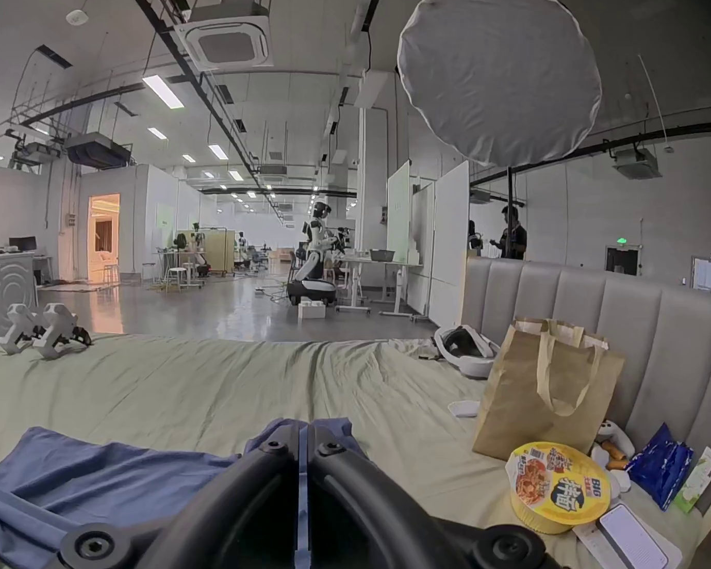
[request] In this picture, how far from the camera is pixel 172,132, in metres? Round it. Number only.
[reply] 5.7
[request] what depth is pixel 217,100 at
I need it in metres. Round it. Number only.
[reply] 5.3
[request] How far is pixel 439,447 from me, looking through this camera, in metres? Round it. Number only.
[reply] 0.5
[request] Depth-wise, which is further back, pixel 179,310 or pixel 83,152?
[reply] pixel 83,152
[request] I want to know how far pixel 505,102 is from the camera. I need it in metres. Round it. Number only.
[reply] 1.0
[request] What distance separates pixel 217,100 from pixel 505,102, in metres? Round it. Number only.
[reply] 6.6
